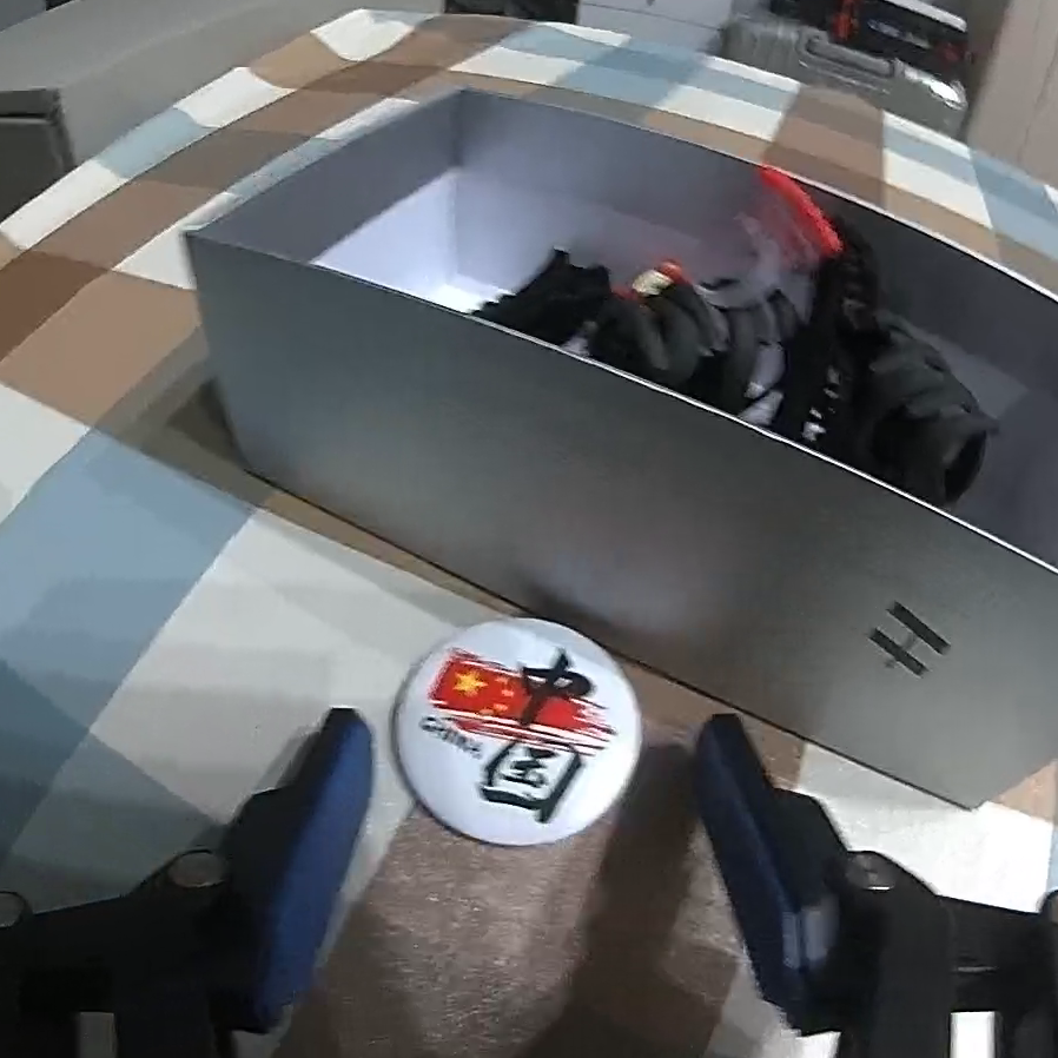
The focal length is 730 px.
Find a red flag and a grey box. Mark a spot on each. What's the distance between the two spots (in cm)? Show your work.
Red flag: at (517, 739), depth ≈ 12.1 cm
Grey box: at (753, 573), depth ≈ 10.6 cm
Gap in the image plane ≈ 4.6 cm
Depth gap = 12.1 - 10.6 = 1.5 cm
Straight-line distance = sqrt(gap in the image plane^2 + depth gap^2) = sqrt(4.6^2 + 1.5^2) = 4.8 cm
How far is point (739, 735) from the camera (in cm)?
10.9
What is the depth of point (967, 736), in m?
0.107
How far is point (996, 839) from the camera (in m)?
0.118
